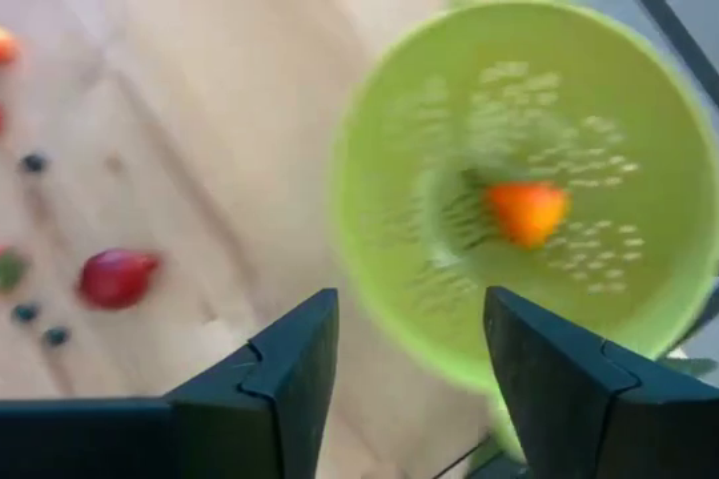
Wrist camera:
How far left or right of the fingertips is the dark berry at (57, 334)? Reply in plain English.
Something like 264 millimeters left.

on the wrist cam picture how far up or down is the dark berry at (57, 334) from where the fingers aim
Reply in plain English.
134 millimeters down relative to the gripper axis.

Distance from the jaw tips to the dark berry at (57, 334) along the approach axis? Reply in plain English.
Looks like 195 millimeters.

